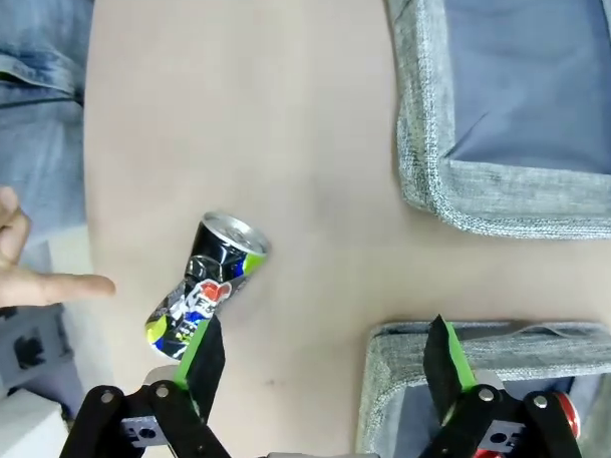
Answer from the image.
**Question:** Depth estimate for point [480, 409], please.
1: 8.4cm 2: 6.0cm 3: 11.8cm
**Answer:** 1

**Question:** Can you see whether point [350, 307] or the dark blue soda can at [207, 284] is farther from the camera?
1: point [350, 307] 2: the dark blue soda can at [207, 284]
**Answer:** 1

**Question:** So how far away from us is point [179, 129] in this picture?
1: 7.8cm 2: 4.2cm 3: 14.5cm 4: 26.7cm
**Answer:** 4

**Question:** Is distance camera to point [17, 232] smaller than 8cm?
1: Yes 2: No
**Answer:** 2

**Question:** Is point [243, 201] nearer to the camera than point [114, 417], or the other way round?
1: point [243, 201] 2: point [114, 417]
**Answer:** 2

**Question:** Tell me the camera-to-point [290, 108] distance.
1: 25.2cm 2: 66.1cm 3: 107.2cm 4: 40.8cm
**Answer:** 1

